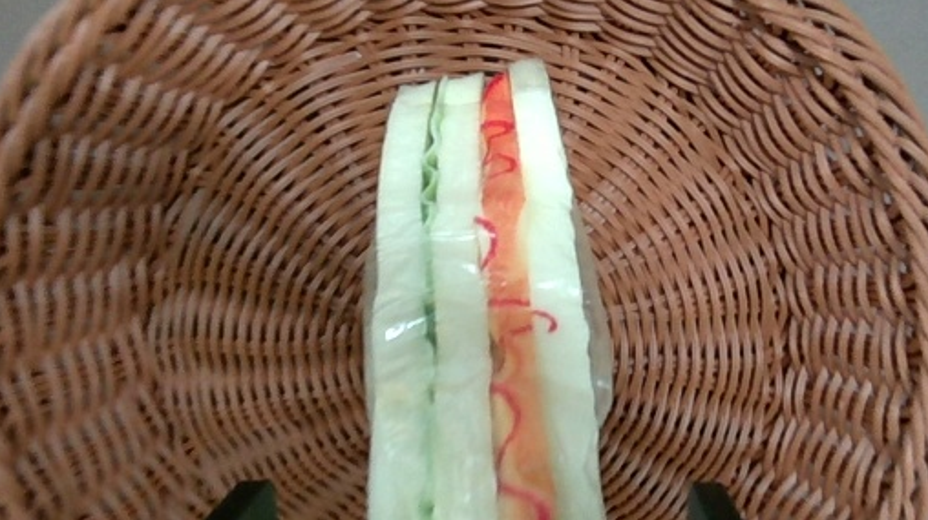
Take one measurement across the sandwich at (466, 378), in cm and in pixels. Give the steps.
Actual span ≈ 5.5 cm
Edge pixels: (368, 378), (611, 378)
Span in pixels = 611 - 368 = 243 px
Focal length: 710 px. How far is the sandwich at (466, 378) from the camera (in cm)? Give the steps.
Distance = focal length · actual span / span in pixels = 710 · 5.5 / 243 = 16.1 cm
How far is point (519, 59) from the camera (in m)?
0.23
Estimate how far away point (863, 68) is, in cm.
18.8
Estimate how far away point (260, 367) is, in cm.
24.2
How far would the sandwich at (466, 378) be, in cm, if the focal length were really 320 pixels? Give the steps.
Distance = focal length · actual span / span in pixels = 320 · 5.5 / 243 = 7.2 cm
